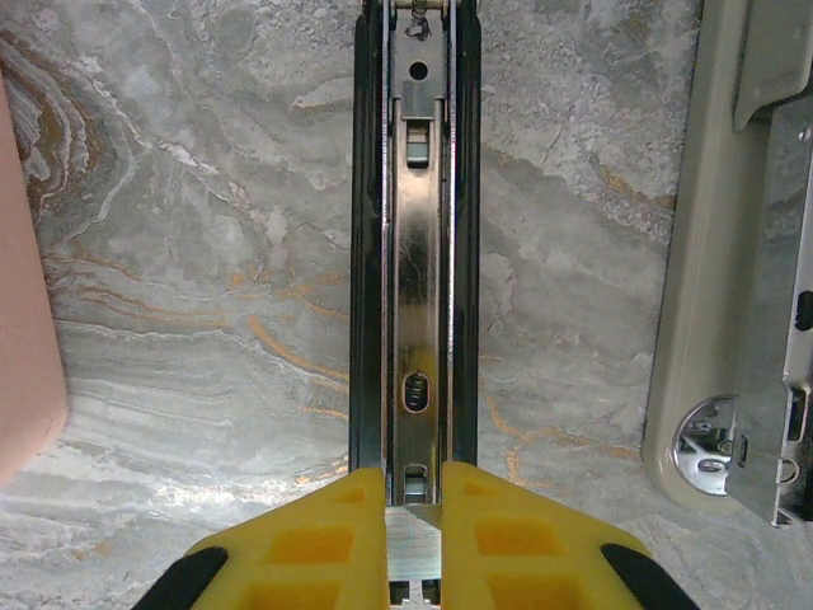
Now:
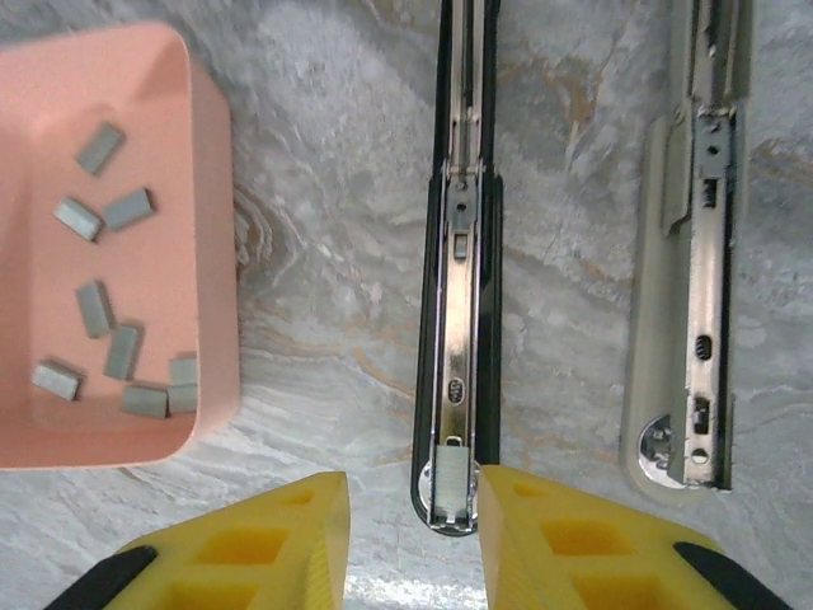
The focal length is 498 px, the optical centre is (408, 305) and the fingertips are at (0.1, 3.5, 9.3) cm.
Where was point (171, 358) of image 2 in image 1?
out of view
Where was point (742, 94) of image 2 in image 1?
out of view
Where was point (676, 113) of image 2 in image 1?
out of view
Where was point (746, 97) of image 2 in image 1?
out of view
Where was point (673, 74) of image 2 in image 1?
out of view
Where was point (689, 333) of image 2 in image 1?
[794, 288]
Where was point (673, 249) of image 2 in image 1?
[753, 150]
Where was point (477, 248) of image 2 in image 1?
[449, 146]
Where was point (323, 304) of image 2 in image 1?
[189, 246]
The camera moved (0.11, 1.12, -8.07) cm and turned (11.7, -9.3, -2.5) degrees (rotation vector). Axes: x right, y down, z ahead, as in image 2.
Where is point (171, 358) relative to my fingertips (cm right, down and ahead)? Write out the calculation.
In image 1: out of view, so can't triangulate
Estimated depth: about 23.7 cm
Right of the camera = (x - centre x) * depth / focal length = (171 - 408) * 23.7 / 498 = -11.3 cm
Down from the camera = (y - centre y) * depth / focal length = (358 - 305) * 23.7 / 498 = 2.5 cm
Offset = (right, down, depth) - fingertips = (-11.3, 2.5, 23.7) - (0.1, 3.5, 9.3) = (-11.4, -1.0, 14.4) cm
Between the fingers? no
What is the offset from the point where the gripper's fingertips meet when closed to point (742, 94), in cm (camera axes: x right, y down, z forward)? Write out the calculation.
In image 1: out of view, so can't triangulate
Estimated depth: about 17.5 cm
Right of the camera: about 11.9 cm
Down from the camera: about -7.5 cm
Offset = (right, down, depth) - fingertips = (11.9, -7.5, 17.5) - (0.1, 3.5, 9.3) = (11.8, -11.0, 8.2) cm
Between the fingers? no
